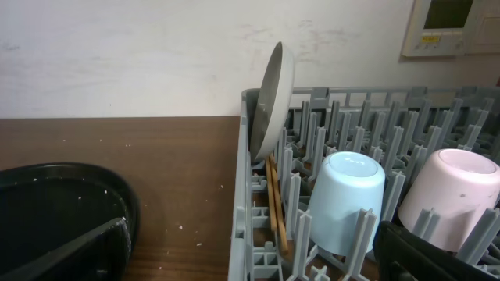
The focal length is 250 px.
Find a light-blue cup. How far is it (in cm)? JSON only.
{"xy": [348, 191], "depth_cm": 22.3}
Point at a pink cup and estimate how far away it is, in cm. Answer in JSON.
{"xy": [455, 187], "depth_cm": 22.8}
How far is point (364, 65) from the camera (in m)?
0.57
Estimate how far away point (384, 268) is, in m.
0.09
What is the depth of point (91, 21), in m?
0.54
